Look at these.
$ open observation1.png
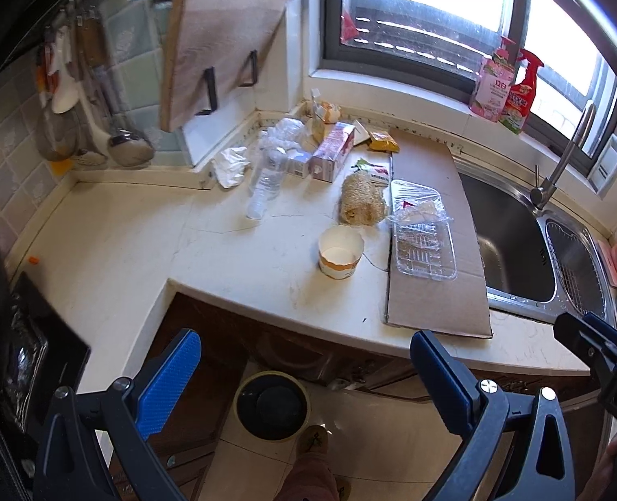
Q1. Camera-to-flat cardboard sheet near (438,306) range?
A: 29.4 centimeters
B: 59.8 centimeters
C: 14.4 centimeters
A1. A

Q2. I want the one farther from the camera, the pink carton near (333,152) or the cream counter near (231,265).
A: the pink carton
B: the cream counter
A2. A

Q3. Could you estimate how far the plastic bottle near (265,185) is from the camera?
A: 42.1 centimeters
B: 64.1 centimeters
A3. A

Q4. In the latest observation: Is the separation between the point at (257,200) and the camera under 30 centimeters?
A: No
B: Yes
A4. A

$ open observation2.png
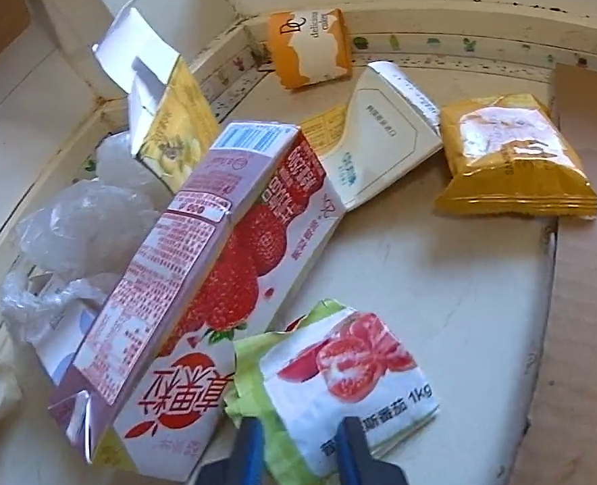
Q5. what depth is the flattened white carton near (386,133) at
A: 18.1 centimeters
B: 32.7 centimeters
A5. A

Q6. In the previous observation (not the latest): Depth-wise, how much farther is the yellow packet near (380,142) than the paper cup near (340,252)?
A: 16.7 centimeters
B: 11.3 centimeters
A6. A

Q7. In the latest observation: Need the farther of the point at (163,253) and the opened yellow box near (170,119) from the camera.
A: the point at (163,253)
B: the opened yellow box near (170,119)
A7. B

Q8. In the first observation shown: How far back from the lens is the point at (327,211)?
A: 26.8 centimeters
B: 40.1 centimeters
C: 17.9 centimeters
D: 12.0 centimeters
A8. B

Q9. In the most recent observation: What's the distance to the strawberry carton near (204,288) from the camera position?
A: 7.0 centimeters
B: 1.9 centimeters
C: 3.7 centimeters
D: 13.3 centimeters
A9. D

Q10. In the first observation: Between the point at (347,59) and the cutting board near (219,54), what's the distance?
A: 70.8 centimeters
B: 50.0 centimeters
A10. B

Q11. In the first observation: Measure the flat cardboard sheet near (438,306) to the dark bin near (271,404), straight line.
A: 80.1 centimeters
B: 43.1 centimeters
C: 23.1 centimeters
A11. A

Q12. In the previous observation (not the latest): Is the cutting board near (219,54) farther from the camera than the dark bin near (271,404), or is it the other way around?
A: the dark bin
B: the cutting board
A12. A

